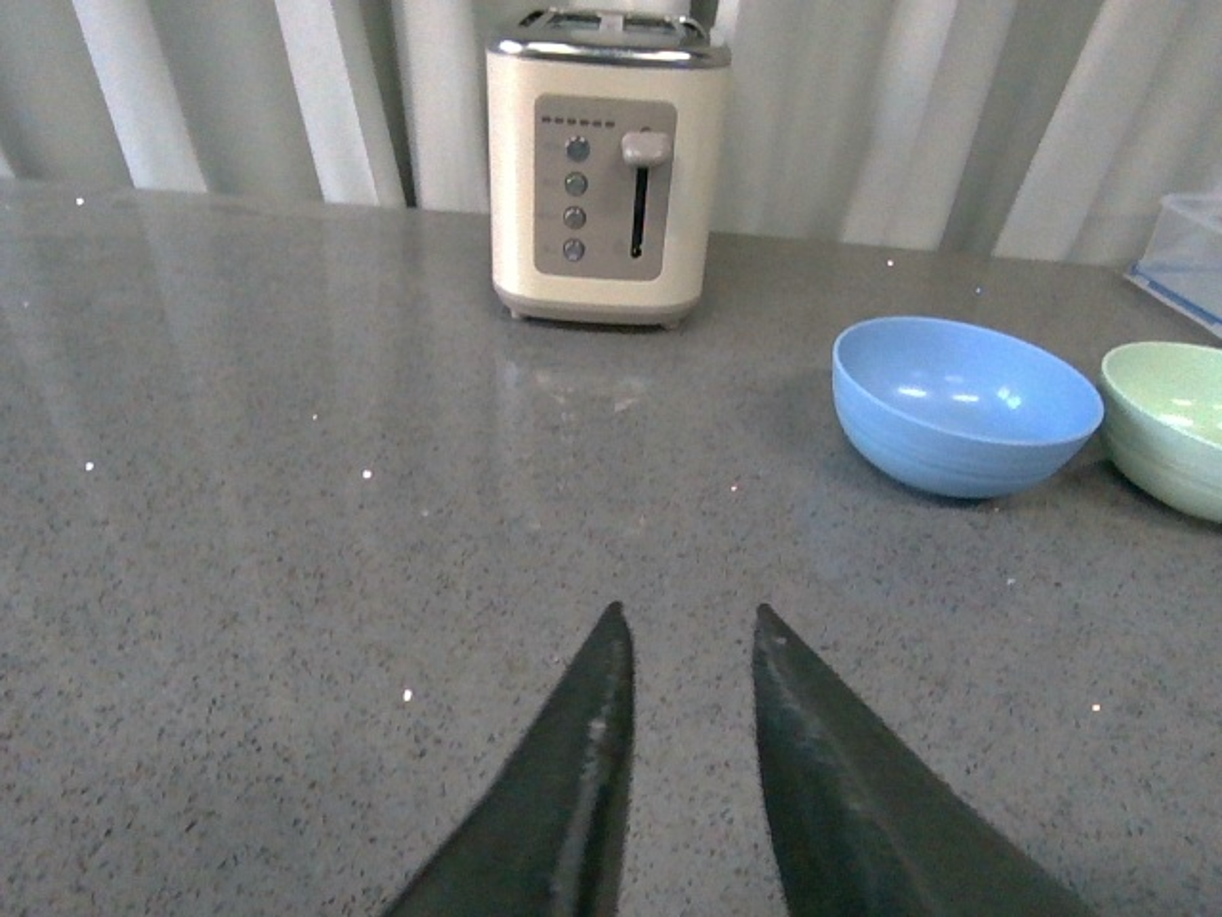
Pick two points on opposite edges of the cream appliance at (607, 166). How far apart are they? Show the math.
Physical size ≈ 14.3 cm
Opposite edges: (490, 161), (715, 172)
Size in pixels = √((715 - 490)² + (172 - 161)²) = 225 px
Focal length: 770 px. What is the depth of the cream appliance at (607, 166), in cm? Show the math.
Distance = focal length · physical size / size in pixels = 770 · 14.3 / 225 = 48.9 cm
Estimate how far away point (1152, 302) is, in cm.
66.9
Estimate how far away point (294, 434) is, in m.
0.417
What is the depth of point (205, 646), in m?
0.291
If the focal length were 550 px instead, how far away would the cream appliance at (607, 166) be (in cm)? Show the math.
Distance = focal length · physical size / size in pixels = 550 · 14.3 / 225 = 35.0 cm
